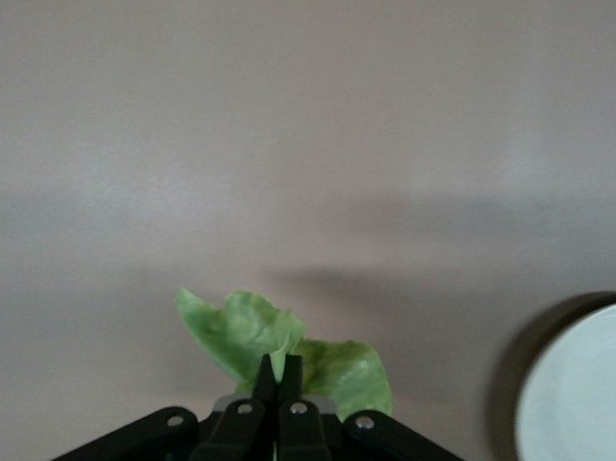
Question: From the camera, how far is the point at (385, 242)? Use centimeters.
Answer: I'd say 31.4 centimeters.

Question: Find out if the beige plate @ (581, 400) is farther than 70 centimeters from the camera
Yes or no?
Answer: no

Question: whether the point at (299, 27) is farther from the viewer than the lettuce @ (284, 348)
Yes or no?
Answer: yes

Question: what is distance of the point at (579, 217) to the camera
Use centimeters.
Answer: About 31.3 centimeters.

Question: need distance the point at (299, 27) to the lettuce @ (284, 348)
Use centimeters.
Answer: Best guess: 24.8 centimeters.

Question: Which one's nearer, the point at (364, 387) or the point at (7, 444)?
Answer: Closer: the point at (364, 387)

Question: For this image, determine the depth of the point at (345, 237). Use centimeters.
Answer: Approximately 31.3 centimeters.

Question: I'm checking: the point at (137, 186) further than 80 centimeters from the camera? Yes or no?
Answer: no

